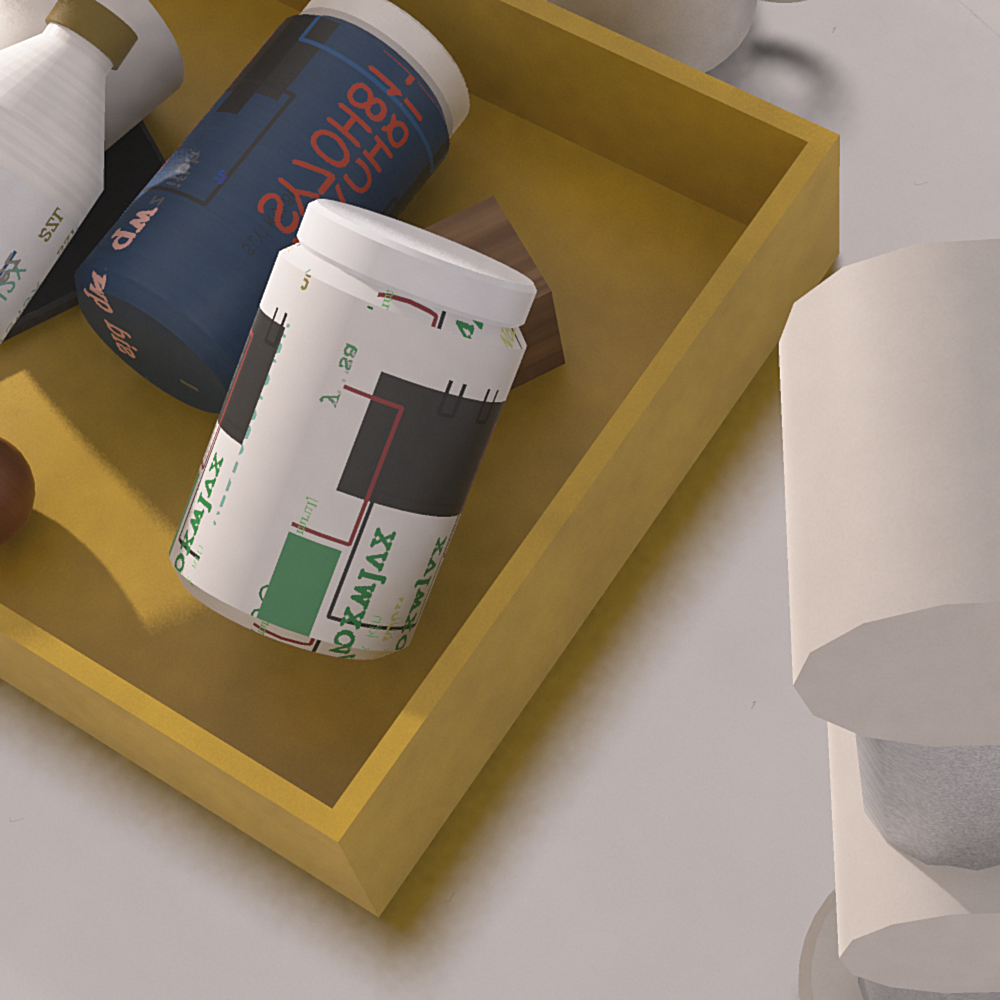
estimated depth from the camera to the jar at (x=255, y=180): 84.8 centimeters
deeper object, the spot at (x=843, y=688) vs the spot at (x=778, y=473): the spot at (x=778, y=473)
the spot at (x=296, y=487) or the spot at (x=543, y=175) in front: the spot at (x=296, y=487)
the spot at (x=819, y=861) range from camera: 79.3 centimeters
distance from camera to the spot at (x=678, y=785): 81.1 centimeters
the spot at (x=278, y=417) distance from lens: 76.2 centimeters
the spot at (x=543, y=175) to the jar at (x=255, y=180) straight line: 13.0 centimeters
